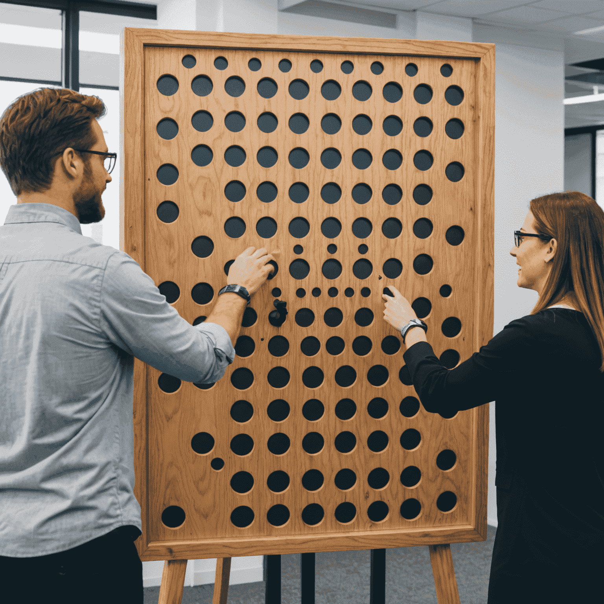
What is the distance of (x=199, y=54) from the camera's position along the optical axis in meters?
1.57

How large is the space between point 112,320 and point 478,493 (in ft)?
3.75

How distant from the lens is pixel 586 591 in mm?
1276

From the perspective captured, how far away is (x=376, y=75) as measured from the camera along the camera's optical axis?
1654 millimetres

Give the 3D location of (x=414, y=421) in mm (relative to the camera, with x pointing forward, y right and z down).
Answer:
(1688, 310, 331)

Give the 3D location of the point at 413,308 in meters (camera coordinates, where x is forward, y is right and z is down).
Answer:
(1.68, 0.31, 0.02)

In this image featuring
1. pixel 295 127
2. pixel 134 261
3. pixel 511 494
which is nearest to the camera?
pixel 134 261

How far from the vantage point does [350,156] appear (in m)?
1.64

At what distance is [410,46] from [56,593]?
1.52 metres

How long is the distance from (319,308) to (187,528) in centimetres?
66

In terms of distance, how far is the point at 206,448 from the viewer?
1592 mm

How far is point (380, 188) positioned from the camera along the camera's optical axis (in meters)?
1.66

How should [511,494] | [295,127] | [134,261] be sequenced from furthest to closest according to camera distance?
1. [295,127]
2. [511,494]
3. [134,261]

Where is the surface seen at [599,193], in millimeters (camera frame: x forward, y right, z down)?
(6934, 3370, -1229)

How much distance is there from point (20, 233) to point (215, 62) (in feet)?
2.42

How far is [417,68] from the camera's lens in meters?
1.67

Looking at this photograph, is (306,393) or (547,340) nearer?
(547,340)

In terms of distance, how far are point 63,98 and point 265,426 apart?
92 cm

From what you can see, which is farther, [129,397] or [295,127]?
[295,127]

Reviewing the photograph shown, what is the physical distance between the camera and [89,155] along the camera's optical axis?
46.6 inches

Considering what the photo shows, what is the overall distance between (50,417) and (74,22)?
2.97m

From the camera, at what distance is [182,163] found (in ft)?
5.14

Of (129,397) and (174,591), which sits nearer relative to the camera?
(129,397)
